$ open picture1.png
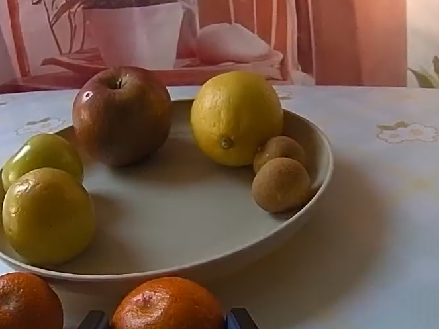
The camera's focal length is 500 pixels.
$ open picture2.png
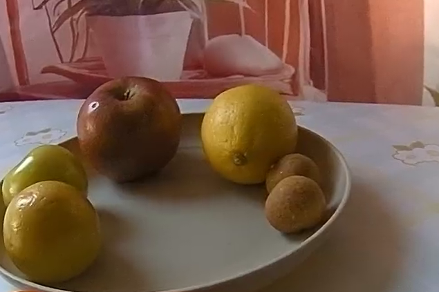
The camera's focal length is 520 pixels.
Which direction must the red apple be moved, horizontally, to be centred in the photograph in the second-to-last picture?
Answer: right
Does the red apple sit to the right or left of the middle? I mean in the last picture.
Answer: left
